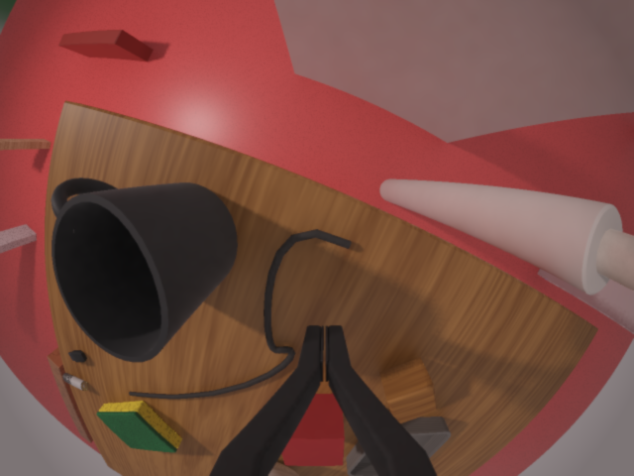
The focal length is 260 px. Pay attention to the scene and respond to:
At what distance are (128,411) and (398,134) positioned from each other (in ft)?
3.556

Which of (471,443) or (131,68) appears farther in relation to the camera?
(131,68)

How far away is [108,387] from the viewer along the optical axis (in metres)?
0.201

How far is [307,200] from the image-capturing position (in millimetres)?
148

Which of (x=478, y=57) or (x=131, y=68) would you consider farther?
(x=131, y=68)

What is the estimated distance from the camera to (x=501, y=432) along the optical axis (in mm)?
210

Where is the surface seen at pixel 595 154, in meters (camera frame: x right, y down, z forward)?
(1.760, -0.528, 0.860)

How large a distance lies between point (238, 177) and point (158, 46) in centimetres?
131.6

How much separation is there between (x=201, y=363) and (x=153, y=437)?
0.496 feet

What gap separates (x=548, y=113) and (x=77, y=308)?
733mm

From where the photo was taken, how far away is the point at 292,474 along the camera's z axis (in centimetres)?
19.1

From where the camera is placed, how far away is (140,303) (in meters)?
0.122

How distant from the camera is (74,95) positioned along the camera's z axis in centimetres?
84.9

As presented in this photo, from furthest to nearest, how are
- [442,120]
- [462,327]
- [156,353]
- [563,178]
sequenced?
[563,178], [442,120], [462,327], [156,353]

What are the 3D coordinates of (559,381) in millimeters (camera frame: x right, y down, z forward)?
(320, 189, 191)

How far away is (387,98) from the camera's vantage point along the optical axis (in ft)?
2.549

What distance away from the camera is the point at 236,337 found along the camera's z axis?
17.1cm
